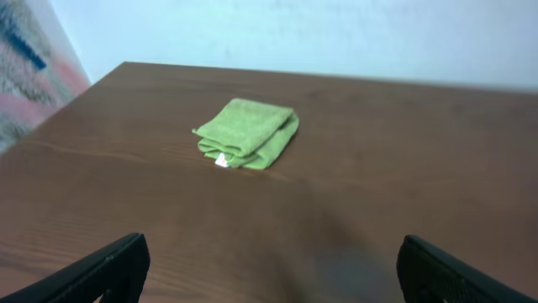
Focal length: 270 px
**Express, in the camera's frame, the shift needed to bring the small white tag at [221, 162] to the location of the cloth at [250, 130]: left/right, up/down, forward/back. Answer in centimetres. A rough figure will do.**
5 to the right; 5 up; 2 forward

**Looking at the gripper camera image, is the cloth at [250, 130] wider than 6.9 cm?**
Yes

